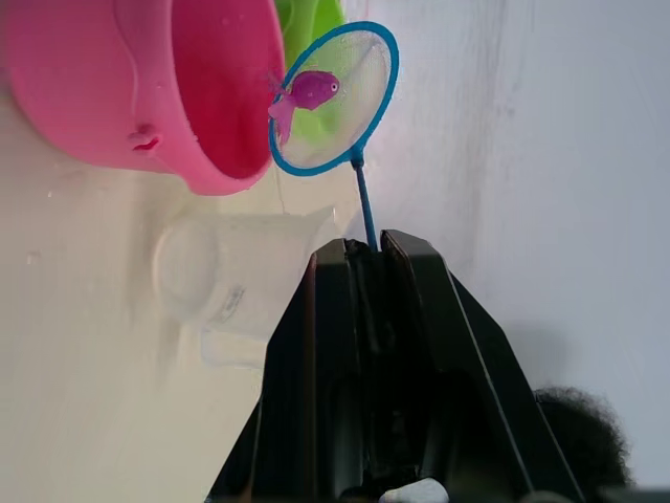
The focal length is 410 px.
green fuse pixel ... can't see any green fuse
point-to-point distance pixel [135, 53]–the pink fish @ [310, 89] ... 7.1 centimeters
